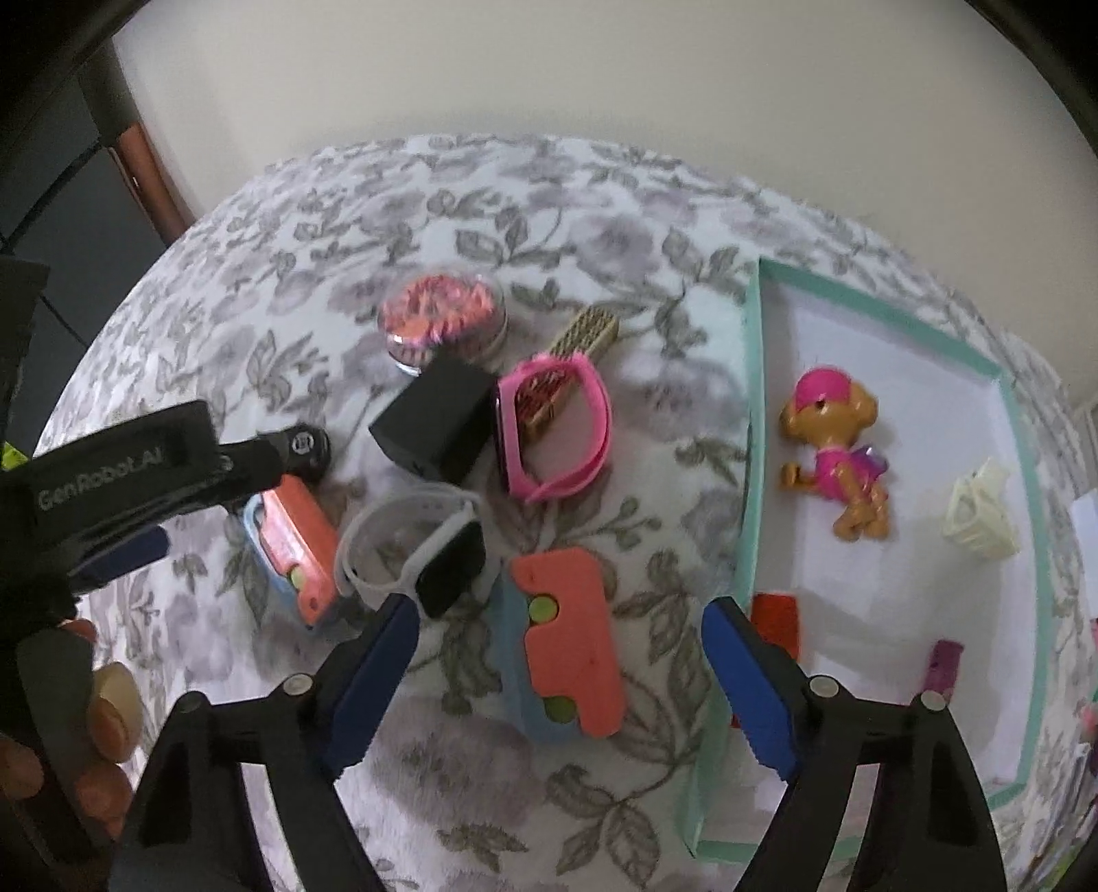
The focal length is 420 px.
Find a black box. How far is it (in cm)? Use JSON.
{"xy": [436, 425], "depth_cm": 16.5}
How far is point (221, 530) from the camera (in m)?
0.180
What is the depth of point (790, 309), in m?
0.217
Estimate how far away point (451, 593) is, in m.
0.154
